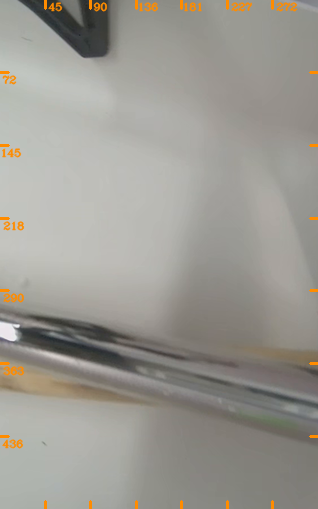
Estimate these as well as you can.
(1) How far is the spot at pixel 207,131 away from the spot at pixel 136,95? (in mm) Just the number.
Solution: 43
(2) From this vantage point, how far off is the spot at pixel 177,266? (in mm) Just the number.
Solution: 198
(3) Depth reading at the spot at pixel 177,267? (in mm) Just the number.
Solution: 198
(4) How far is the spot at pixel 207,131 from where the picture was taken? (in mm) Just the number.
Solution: 201
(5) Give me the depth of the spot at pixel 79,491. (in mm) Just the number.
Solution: 193
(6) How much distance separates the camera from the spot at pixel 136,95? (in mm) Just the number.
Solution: 202
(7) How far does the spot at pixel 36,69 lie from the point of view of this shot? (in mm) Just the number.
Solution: 203
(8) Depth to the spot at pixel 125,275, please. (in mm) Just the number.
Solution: 198
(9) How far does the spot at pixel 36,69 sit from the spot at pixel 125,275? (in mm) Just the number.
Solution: 126
